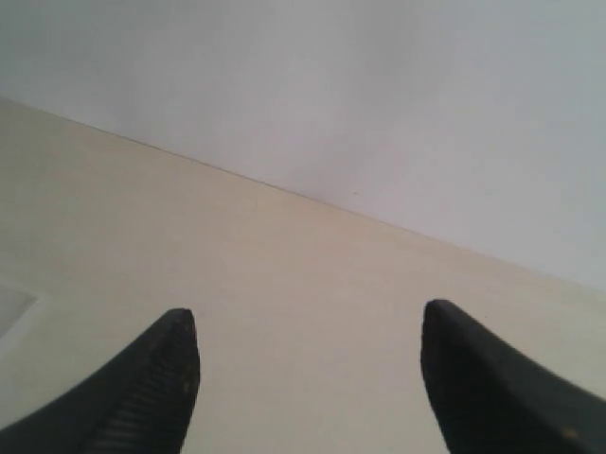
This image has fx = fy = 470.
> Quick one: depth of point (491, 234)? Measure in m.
about 0.740 metres
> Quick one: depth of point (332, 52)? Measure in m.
about 0.610 metres
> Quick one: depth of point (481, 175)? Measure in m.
about 0.667 metres
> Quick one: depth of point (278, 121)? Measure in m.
about 0.721 metres
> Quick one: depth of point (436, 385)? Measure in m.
about 0.110 metres
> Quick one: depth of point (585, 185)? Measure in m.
about 0.626 metres
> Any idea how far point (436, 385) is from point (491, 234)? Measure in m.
about 0.684 metres
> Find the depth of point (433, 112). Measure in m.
about 0.621 metres
